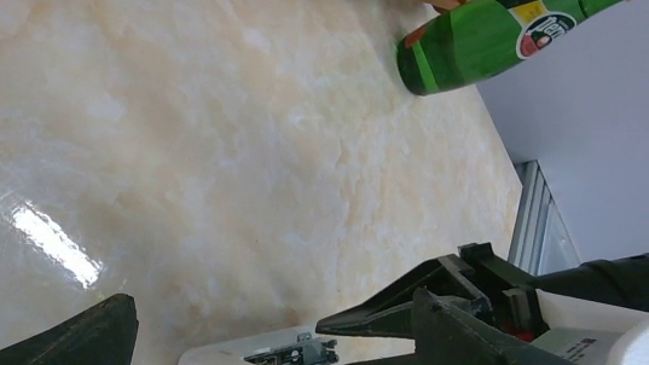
[request] Looking at the image, how far left or right of the fingertips is the green bottle at pixel 494,32? Reply in plain English.
[reply] Just about 18.3cm to the right.
[request] How deep is the green bottle at pixel 494,32 relative to the fingertips, in the gripper's pointing direction? Reply in plain English.
[reply] That'd be 30.2cm.
